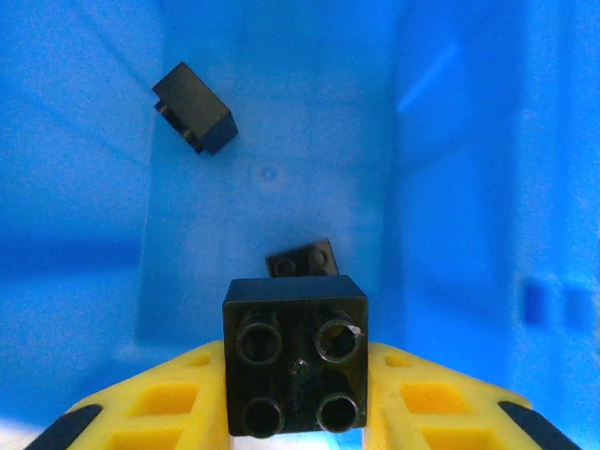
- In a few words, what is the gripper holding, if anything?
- A black studded toy brick
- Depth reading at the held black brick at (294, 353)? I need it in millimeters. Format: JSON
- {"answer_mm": 77}
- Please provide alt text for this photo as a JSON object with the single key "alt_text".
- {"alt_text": "A yellow gripper holds a black studded brick above a blue container with other black bricks inside."}
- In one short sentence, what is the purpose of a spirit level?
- A spirit level shows whether a surface is perfectly horizontal or vertical.
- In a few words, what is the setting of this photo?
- Inside a blue plastic container
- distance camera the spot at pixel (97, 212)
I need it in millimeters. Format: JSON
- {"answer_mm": 153}
